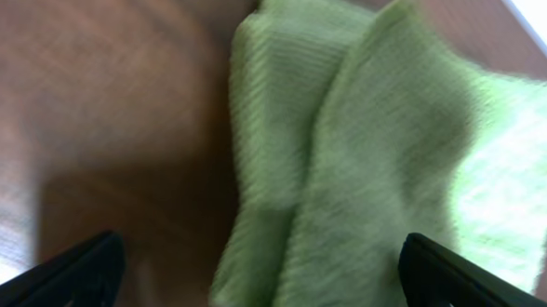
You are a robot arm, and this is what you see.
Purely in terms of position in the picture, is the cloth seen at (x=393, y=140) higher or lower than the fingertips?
higher
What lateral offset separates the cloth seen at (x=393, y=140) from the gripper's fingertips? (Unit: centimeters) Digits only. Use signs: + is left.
-5.0
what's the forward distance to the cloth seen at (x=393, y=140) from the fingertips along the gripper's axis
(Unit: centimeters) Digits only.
2.9
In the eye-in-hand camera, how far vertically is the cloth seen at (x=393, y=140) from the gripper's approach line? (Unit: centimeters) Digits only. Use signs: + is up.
2.3
